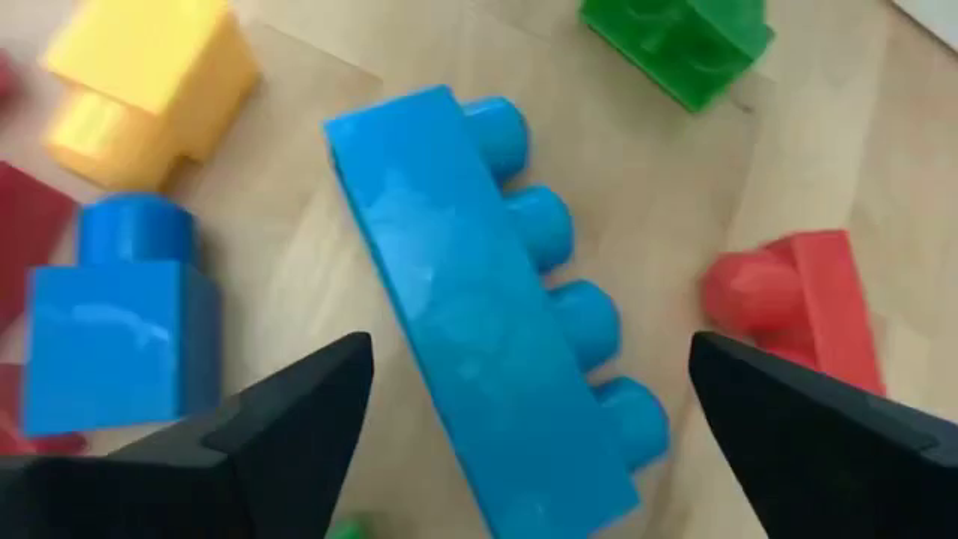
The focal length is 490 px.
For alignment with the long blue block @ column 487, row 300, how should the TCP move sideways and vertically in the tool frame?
0.009 m left and 0.005 m up, roughly.
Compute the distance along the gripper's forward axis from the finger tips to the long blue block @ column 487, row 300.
Close to 0.021 m.
